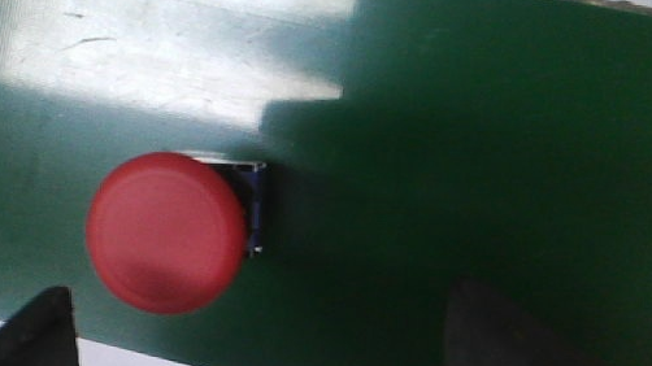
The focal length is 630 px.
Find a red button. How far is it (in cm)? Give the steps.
Location: (165, 223)
Endpoints: (91, 208), (240, 258)
Size in pixels = √((240 − 91)² + (258 − 208)²) = 157 px
Real size ≈ 3.5 cm
Depth = focal length × real size / size in pixels = 630 × 3.5 / 157 = 14.0 cm
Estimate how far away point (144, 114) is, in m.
0.221
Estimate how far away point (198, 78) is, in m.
0.219
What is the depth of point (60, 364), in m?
0.104
